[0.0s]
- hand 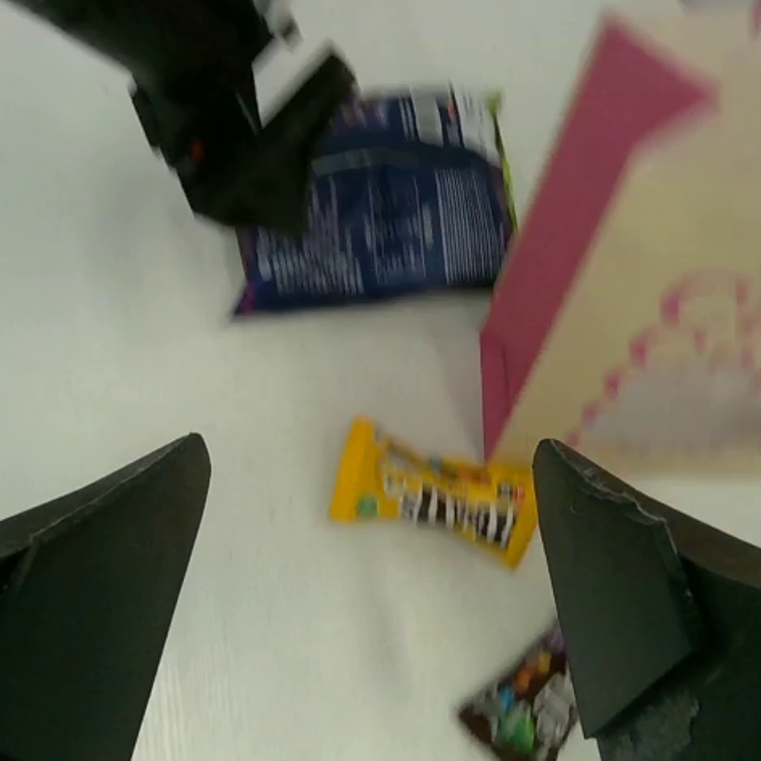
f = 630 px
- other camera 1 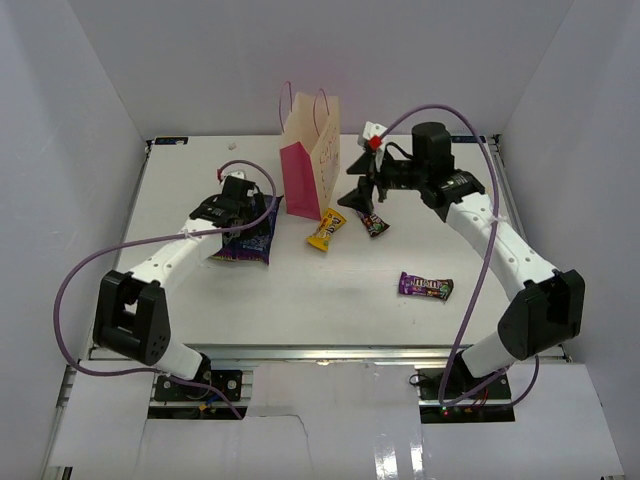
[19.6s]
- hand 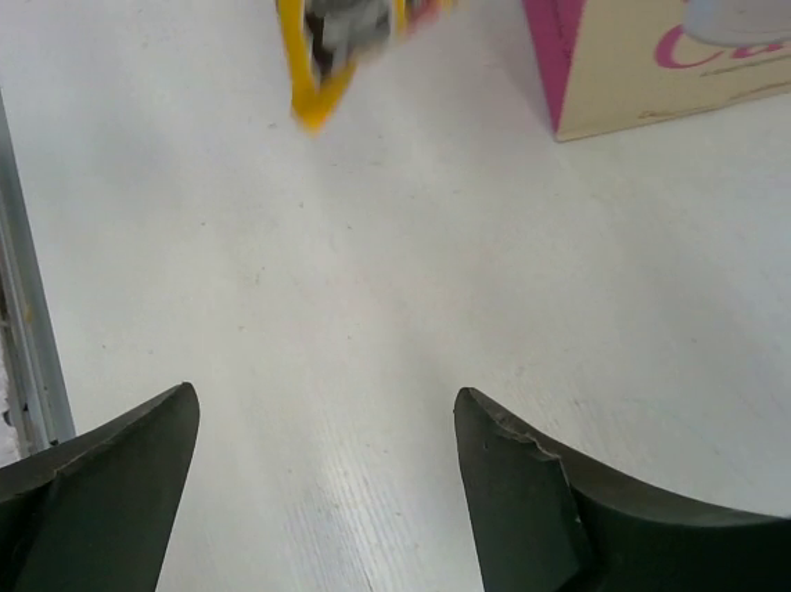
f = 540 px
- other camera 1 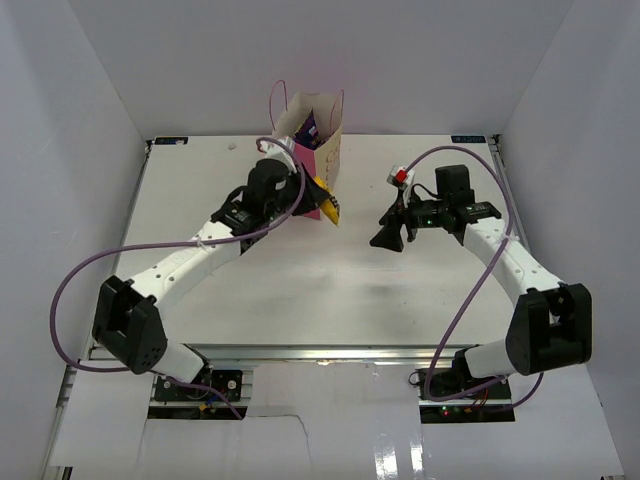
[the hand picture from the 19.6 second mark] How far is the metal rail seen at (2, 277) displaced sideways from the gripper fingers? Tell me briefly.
25.9cm left.
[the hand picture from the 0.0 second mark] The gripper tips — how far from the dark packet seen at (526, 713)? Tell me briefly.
Looks like 28.3cm.
